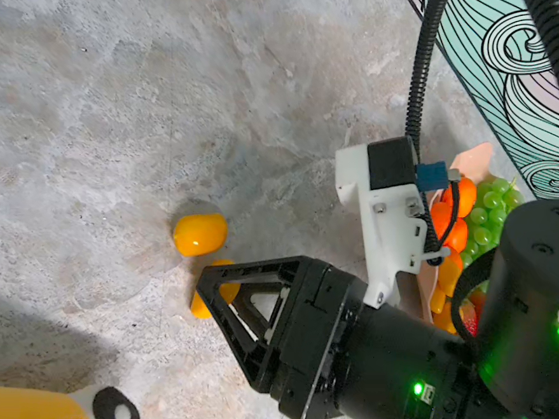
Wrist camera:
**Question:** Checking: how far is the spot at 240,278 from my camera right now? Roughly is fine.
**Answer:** 25 centimetres

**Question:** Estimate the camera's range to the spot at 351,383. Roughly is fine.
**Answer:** 20 centimetres

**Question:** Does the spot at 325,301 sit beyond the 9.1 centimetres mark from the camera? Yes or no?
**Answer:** yes

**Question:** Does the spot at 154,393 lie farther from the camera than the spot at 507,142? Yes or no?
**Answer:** no

